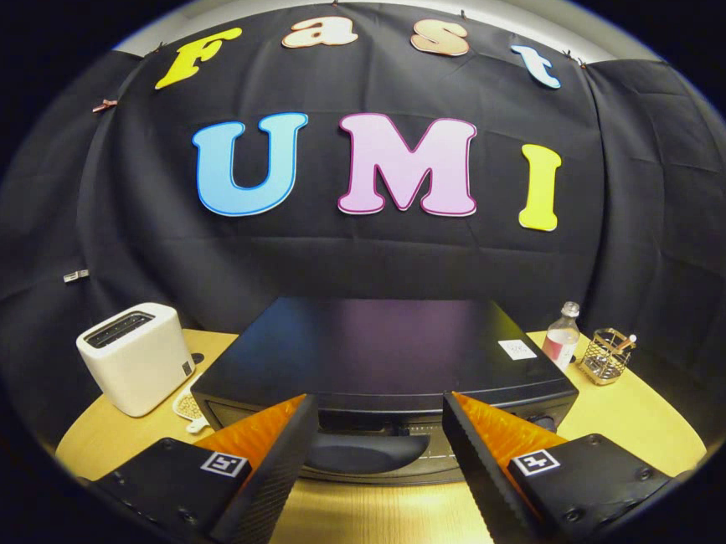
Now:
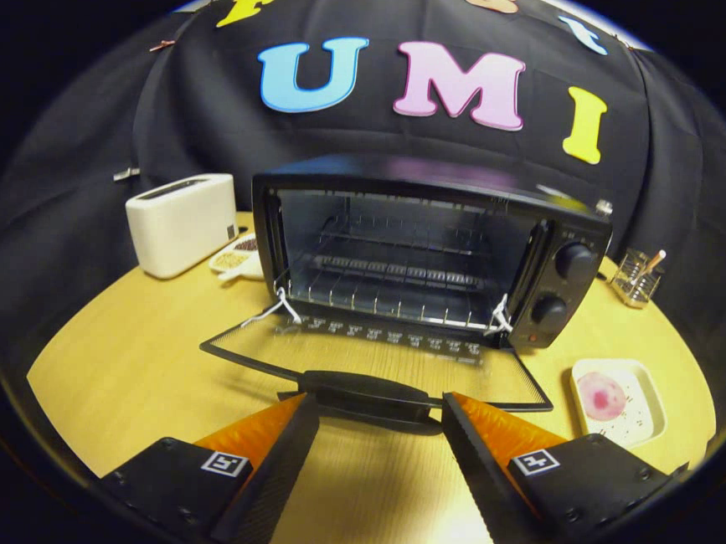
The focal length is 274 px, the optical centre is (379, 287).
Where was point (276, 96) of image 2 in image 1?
[214, 196]
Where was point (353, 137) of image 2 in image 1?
[299, 244]
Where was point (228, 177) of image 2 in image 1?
[171, 313]
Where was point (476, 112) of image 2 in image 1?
[426, 201]
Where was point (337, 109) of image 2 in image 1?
[280, 210]
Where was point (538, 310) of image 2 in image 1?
hidden
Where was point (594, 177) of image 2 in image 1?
[550, 244]
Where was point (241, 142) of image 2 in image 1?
[184, 252]
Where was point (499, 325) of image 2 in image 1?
hidden
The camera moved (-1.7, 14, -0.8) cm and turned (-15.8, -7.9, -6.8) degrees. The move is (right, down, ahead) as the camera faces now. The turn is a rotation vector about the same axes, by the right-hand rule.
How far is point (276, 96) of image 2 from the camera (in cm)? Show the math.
Match in image 1: (214, 196)
Lens distortion: too large to triangulate
Depth ~ 54.5 cm
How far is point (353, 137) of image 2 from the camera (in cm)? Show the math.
Match in image 1: (299, 244)
Lens distortion: too large to triangulate
Depth ~ 63.1 cm
